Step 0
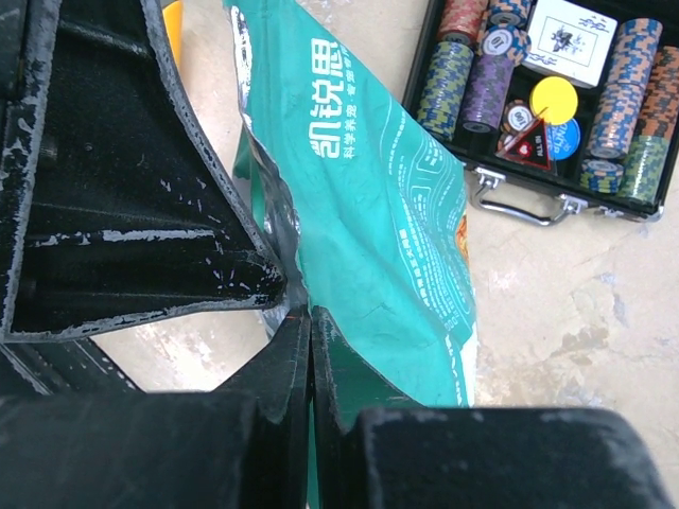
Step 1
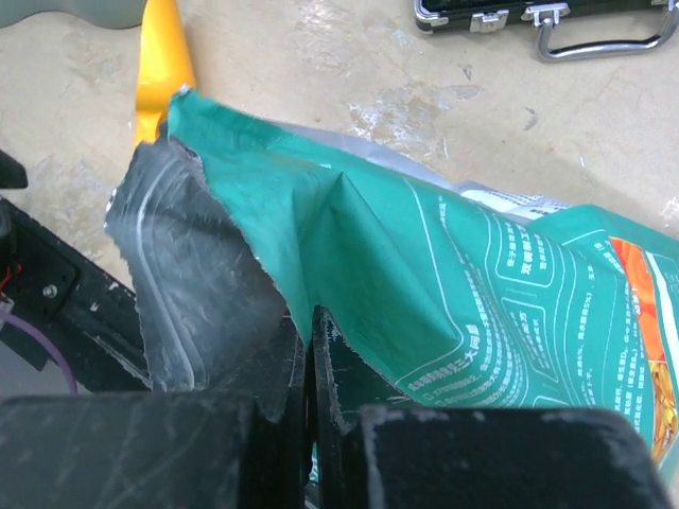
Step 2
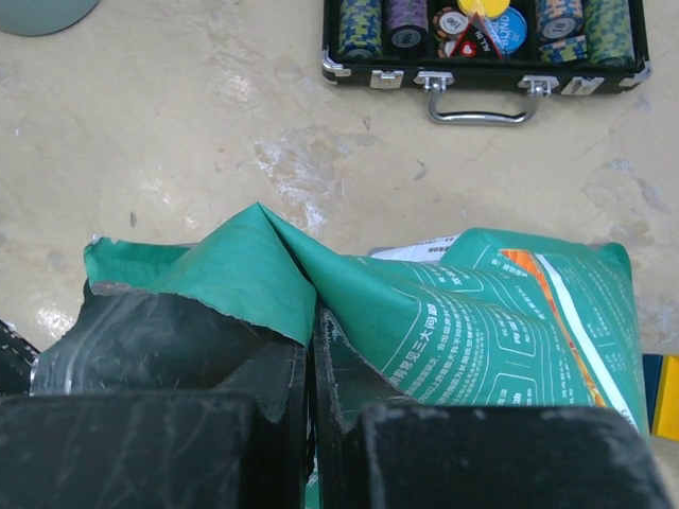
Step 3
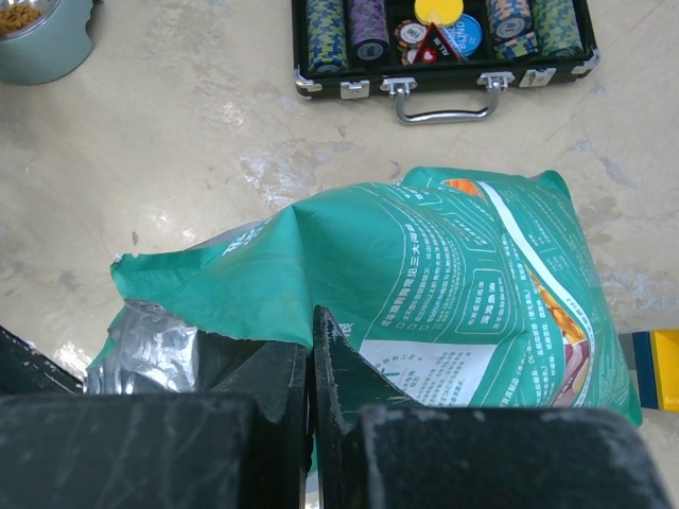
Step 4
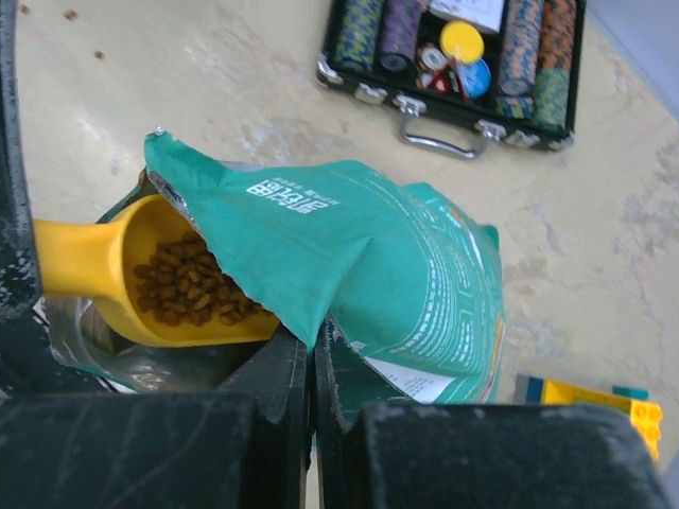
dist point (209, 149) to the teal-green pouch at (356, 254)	36.3 cm
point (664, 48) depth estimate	60.3 cm
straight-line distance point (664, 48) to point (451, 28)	29.8 cm
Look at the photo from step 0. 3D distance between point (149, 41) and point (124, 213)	3.8 cm
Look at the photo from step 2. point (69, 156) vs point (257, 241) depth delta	30.1 cm
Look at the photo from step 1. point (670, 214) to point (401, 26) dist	28.2 cm
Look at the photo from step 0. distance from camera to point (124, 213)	10.4 cm
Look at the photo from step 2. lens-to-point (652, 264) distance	43.4 cm
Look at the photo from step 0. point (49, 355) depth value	42.8 cm
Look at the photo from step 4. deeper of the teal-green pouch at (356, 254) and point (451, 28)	point (451, 28)
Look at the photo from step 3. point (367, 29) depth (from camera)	46.1 cm
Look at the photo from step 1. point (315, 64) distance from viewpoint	44.0 cm
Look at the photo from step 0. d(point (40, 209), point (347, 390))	7.4 cm
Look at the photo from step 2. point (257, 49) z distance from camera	45.5 cm
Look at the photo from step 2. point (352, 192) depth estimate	43.2 cm
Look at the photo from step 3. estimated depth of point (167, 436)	3.1 cm
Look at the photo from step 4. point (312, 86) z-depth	49.7 cm
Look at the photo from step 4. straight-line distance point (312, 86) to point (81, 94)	23.2 cm
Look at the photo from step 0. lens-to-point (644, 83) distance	48.1 cm
